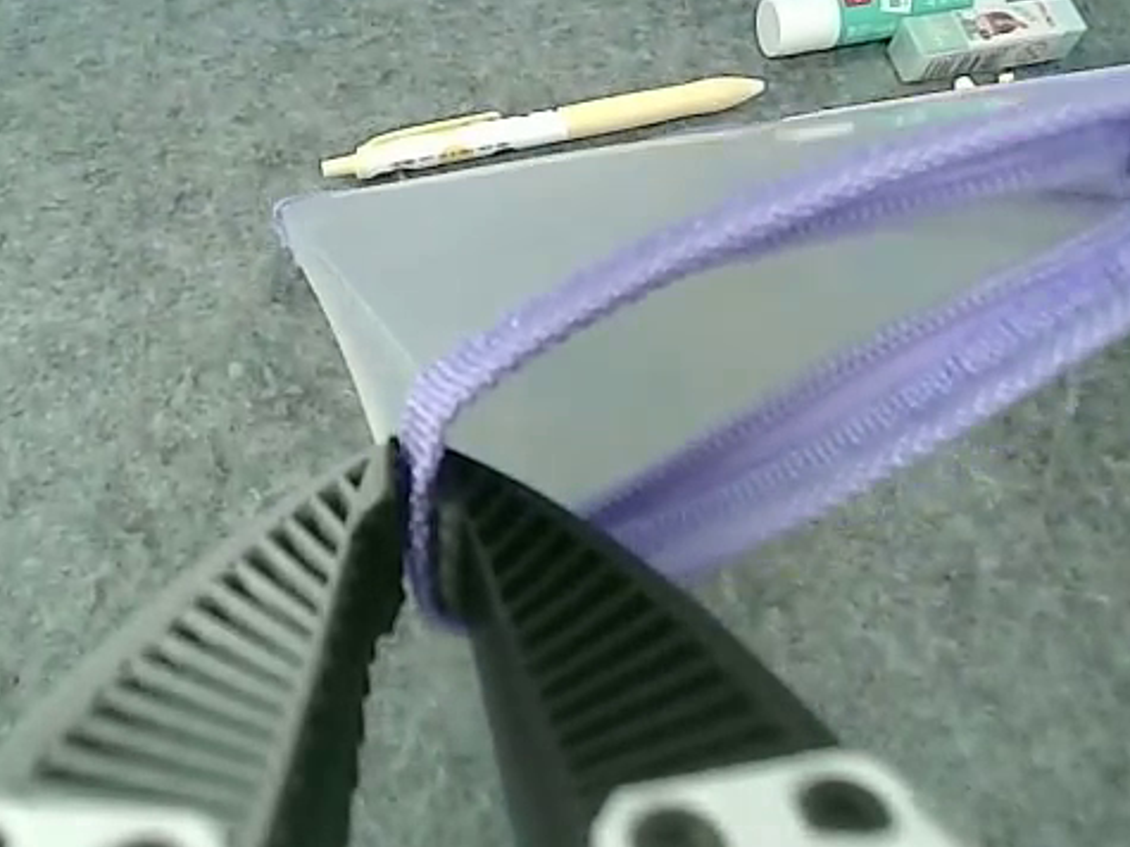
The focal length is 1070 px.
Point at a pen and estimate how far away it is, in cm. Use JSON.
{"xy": [455, 139], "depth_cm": 33.3}
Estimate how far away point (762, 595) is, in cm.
27.0
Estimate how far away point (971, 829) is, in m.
0.243
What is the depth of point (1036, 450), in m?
0.290
